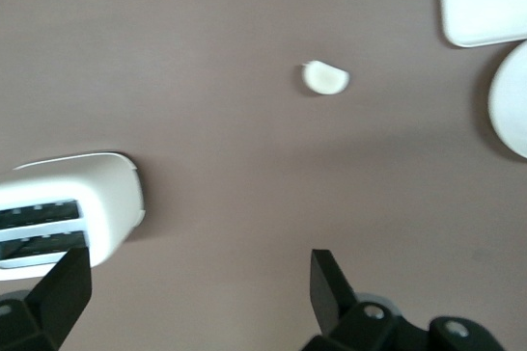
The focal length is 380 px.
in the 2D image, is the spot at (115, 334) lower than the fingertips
Yes

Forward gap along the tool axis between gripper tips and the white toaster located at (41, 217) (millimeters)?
332 mm

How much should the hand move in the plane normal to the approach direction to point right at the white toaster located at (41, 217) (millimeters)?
Left: 236 mm, down: 85 mm

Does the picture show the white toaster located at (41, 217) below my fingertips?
No

